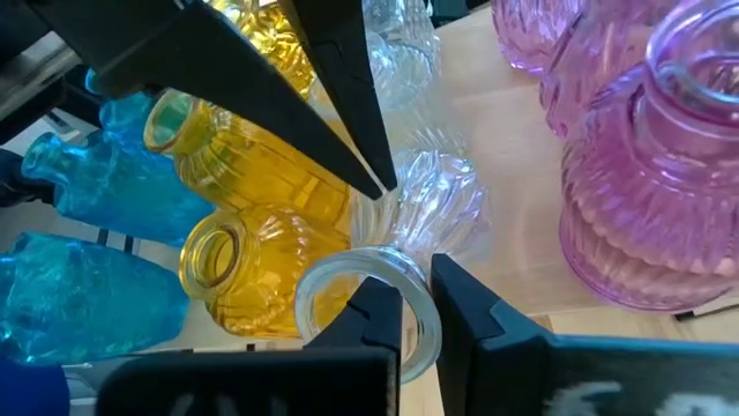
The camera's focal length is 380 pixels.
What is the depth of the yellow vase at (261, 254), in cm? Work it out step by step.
Physical span: about 6.1 cm
Opposite edges: (222, 326), (287, 208)
Span in pixels = sqrt((287 - 222)^2 + (326 - 208)^2) = 135 px
Depth = focal length * physical span / span in pixels = 380 * 6.1 / 135 = 17.2 cm
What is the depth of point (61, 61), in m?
0.094
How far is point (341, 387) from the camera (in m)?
0.036
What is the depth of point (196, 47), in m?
0.083
